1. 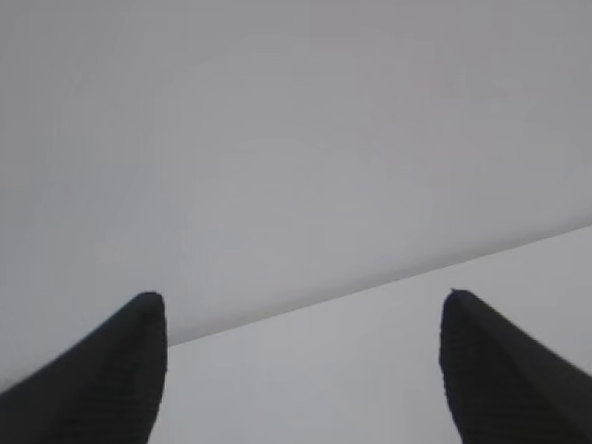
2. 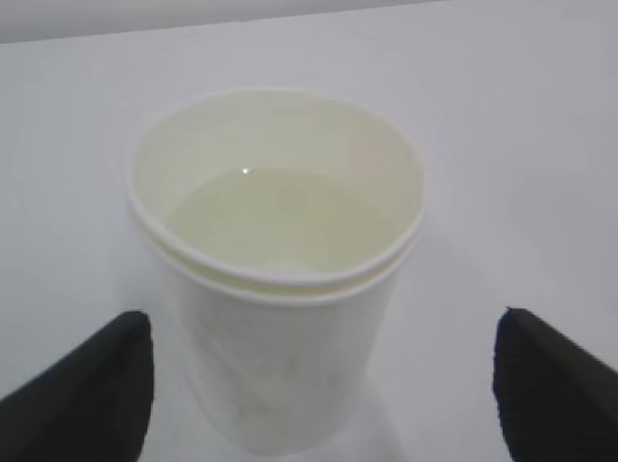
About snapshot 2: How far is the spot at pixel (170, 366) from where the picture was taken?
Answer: 18.1cm
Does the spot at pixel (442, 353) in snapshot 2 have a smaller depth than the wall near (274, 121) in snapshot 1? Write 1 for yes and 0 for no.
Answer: 1
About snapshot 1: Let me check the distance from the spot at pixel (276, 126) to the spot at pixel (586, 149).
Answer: 39.4cm
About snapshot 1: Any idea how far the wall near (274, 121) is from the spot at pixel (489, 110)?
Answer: 23.9cm
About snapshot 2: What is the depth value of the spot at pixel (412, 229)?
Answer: 23.2cm
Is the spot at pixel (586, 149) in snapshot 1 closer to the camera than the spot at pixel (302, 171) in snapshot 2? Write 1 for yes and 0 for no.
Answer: 0
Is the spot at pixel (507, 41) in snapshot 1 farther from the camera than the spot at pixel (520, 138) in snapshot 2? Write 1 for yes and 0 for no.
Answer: 1
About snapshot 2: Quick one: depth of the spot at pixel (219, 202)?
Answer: 24.2cm
